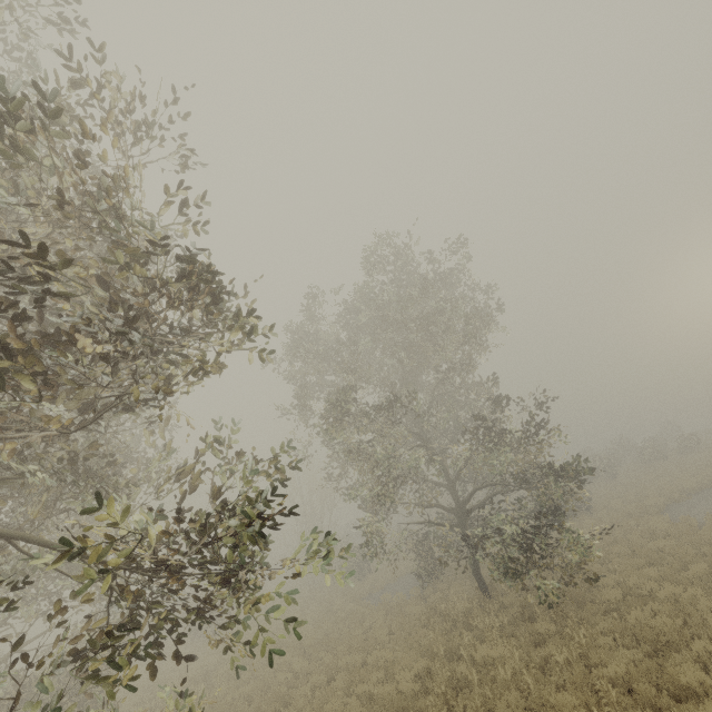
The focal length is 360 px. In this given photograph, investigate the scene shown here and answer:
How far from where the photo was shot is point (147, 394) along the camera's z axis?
15.7 ft

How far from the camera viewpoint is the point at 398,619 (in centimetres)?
1488

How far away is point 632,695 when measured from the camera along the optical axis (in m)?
7.34

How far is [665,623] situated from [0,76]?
48.8 ft

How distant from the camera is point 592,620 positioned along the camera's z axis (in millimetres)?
10281

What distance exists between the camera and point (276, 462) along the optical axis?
6031 mm

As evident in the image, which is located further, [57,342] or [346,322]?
[346,322]

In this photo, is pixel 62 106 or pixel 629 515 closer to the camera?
pixel 62 106

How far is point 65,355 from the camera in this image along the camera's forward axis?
3557 millimetres

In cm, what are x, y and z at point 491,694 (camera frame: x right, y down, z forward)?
(316, 792, 832)

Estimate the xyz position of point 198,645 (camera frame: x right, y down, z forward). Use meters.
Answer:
(-9.91, 18.25, 22.42)

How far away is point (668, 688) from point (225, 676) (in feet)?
51.9

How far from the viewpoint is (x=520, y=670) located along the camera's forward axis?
30.4 ft

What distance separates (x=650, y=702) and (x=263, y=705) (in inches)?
436

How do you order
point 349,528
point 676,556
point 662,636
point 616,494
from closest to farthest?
point 662,636 → point 676,556 → point 616,494 → point 349,528

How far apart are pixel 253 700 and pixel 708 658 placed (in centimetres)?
1357

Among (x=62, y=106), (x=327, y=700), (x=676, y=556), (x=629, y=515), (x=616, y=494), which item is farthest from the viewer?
(x=616, y=494)

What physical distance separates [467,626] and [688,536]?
9.12 metres

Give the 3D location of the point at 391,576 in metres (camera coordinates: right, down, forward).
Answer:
(2.33, 14.70, 23.70)

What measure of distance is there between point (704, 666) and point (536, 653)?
350 cm

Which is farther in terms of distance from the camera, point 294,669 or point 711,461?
point 711,461

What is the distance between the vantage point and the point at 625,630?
920cm

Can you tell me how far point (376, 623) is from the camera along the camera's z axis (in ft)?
51.1
